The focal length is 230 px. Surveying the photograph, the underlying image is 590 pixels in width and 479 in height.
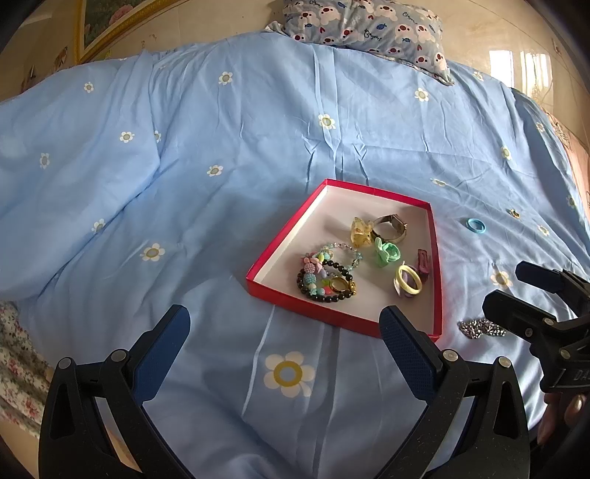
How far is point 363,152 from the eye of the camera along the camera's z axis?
52.9 cm

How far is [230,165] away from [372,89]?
0.460 metres

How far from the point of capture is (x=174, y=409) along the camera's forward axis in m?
0.164

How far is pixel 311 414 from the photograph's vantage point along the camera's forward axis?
0.489ft

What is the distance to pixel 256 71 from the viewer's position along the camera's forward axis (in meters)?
0.503

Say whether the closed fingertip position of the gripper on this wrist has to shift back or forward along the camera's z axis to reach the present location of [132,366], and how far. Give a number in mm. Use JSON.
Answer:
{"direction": "back", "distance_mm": 76}

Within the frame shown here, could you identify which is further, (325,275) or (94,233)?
(94,233)

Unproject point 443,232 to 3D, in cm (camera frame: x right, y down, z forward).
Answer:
(27.4, -1.8, 32.2)

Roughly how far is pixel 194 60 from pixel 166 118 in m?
0.223

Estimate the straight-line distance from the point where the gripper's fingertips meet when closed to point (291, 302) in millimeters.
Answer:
96

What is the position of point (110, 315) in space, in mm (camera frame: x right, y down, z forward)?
(-259, 109, 254)

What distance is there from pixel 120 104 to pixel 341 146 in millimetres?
741

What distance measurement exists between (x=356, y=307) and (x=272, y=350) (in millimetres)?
99

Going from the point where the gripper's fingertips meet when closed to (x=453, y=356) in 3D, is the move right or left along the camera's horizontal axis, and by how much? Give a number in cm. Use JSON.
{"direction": "right", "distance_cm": 6.2}

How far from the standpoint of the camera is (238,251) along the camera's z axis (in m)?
0.324

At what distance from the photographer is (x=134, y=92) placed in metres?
0.541

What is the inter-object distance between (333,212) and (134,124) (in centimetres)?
69.8

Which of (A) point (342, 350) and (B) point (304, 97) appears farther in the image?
(B) point (304, 97)

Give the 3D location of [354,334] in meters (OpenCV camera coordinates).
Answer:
(0.069, 0.091, 0.206)

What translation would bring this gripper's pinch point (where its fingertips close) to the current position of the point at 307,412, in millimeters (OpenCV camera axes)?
(20, 108, 20)

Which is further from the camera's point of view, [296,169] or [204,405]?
[296,169]

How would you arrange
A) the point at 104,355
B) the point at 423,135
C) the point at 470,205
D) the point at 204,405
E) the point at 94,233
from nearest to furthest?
the point at 204,405, the point at 104,355, the point at 470,205, the point at 94,233, the point at 423,135

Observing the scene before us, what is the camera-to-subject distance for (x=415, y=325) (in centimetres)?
19.9

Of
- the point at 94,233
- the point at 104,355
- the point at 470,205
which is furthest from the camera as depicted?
the point at 94,233

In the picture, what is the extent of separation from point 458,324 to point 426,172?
1.416ft

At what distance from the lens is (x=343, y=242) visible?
0.317m

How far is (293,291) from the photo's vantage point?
0.253 meters
